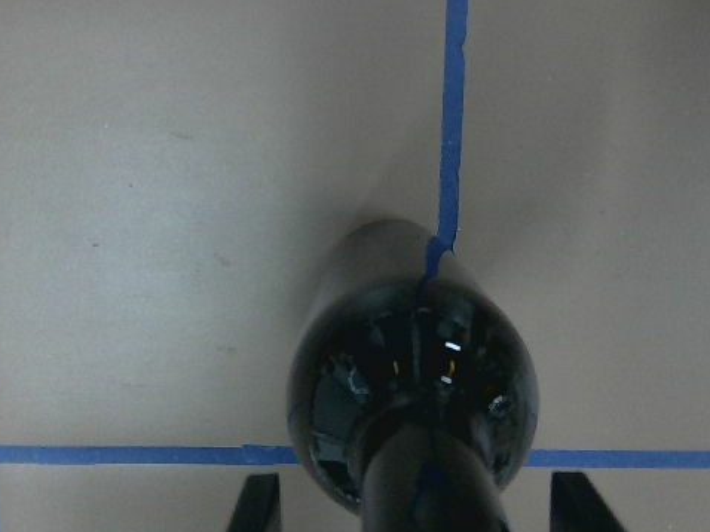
How far from the camera would you say the spot at pixel <21, 323> is?

353 mm

Camera-to-spot at pixel <706, 456> range?

363 mm

the spot at pixel <318, 48> vs the spot at pixel <366, 355>, which is further away

the spot at pixel <318, 48>

How much is the distance from the spot at pixel <318, 48> to the spot at pixel <658, 476>?

283 mm

Give me the range from the camera to the spot at pixel <658, 476>.

366 mm

Camera distance of the spot at pixel <666, 144>?

329 mm

distance camera the spot at pixel <636, 63>

322 mm

